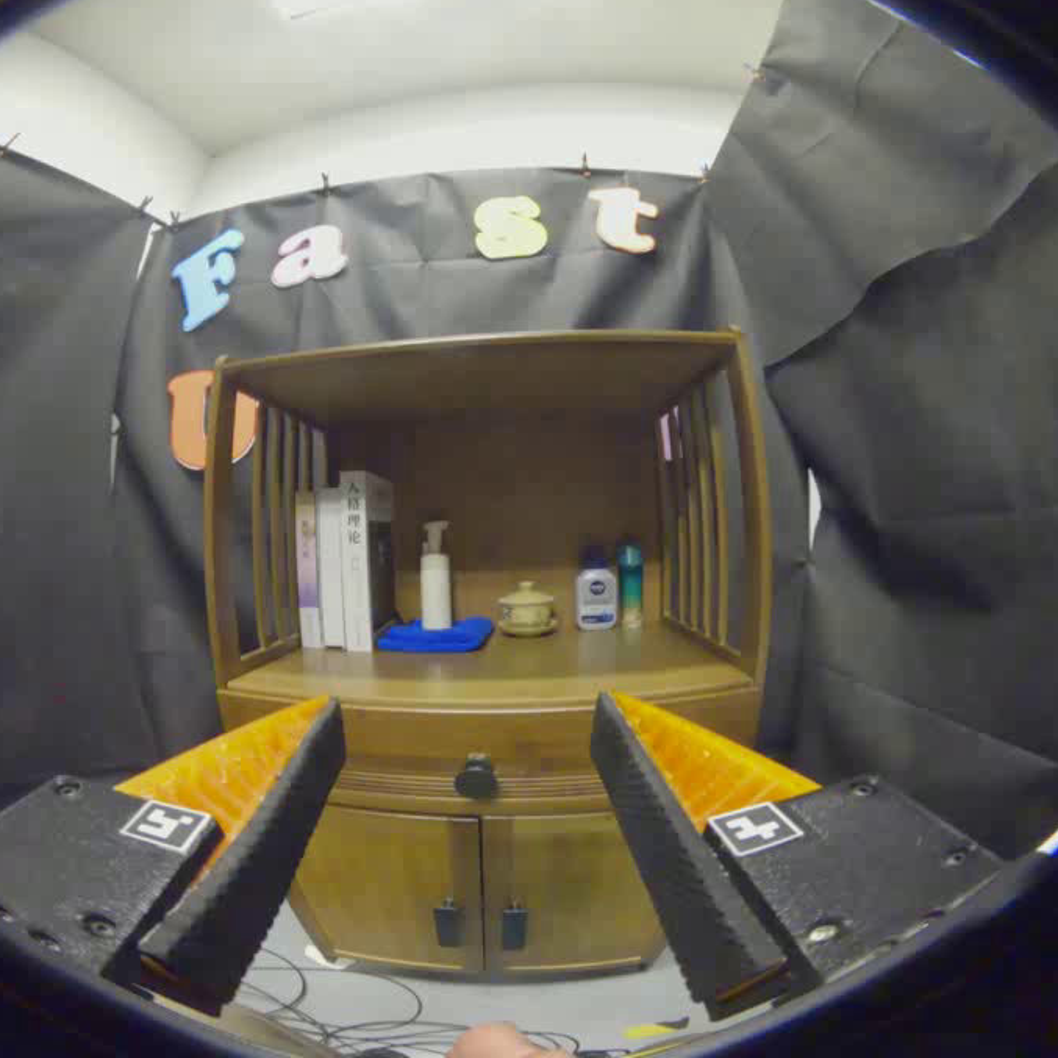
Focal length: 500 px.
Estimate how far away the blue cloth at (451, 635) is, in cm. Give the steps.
Physical span ≈ 14.4 cm
Edge pixels: (382, 635), (489, 635)
Apparent span = 489 - 382 = 107 px
Distance = focal length × physical span / apparent span = 500 × 14.4 / 107 = 67.3 cm
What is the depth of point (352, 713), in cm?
42.1
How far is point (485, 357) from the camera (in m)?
0.51
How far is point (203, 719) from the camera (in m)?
1.03
